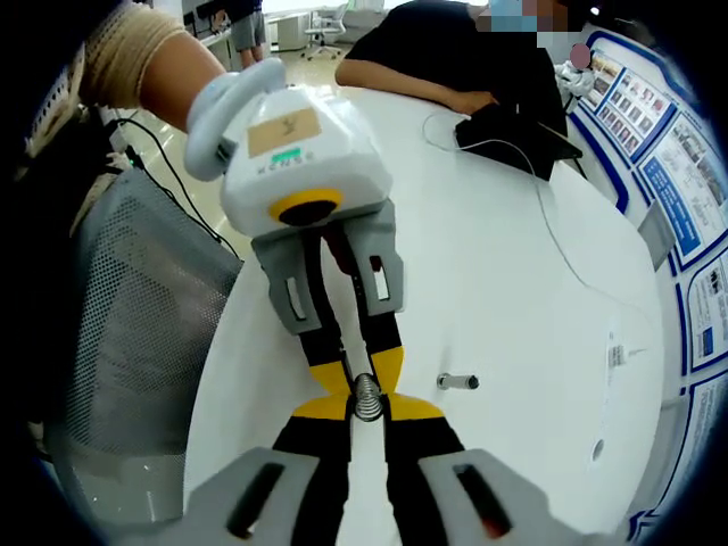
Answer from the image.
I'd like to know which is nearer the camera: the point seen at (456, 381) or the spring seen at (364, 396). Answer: The spring, I think.
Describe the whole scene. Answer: A white and grey gripper with black and yellow fingers faces the camera's own gripper over a white table, with a small coiled spring between their tips. A small metal cylinder and a thin white cable lie on the table. Around it are a grey mesh chair, a person in black at the table, another person farther back, and blue and white posters on the wall.
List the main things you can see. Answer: Grippers, a spring, a small metal cylinder, a white table, mesh chair, cables, people, wall posters
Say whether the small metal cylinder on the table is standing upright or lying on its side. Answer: Lying on its side
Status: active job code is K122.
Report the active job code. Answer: The active job code is K122.
